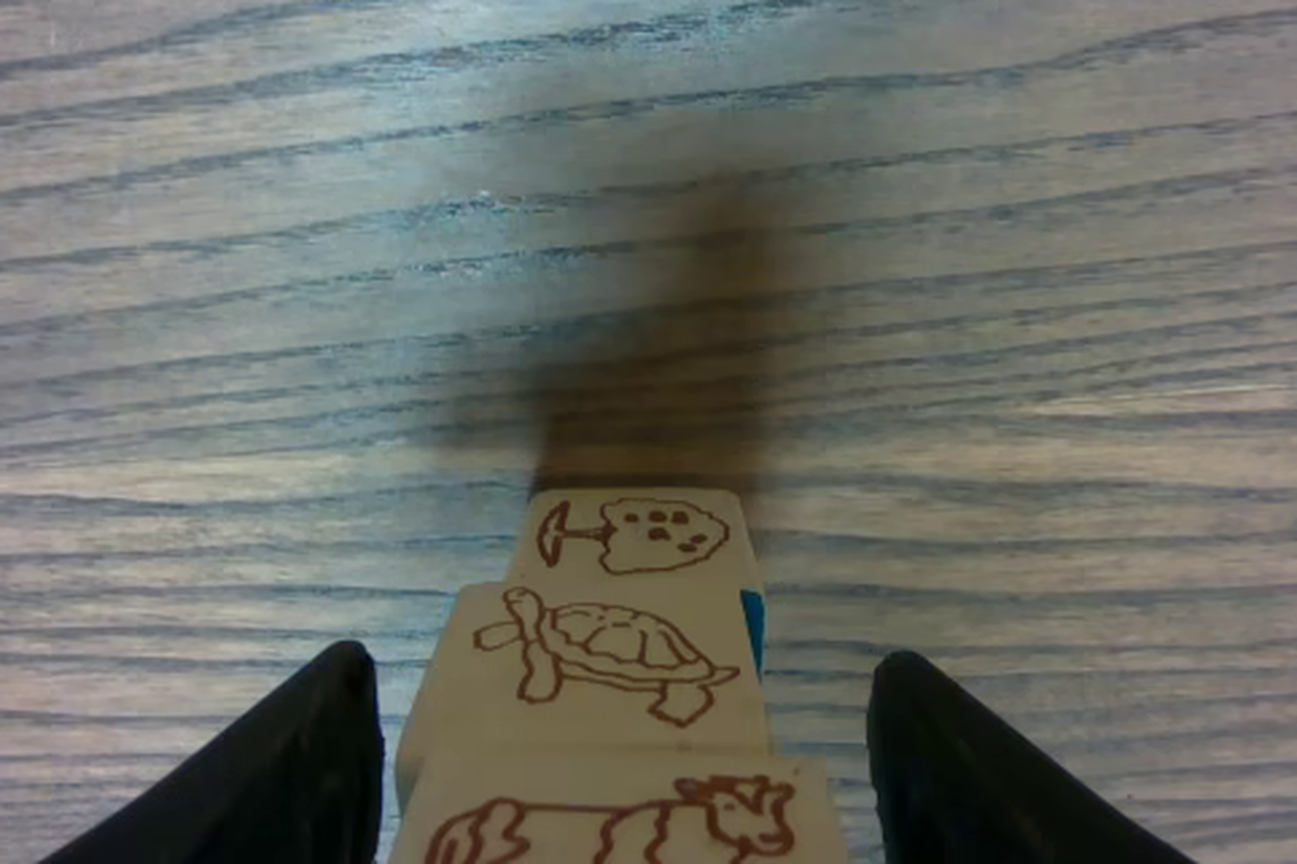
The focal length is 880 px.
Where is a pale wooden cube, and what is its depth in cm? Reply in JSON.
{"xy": [512, 806], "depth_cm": 6.3}
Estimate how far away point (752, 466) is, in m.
0.126
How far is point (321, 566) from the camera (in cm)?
12.9
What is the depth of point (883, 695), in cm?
9.0
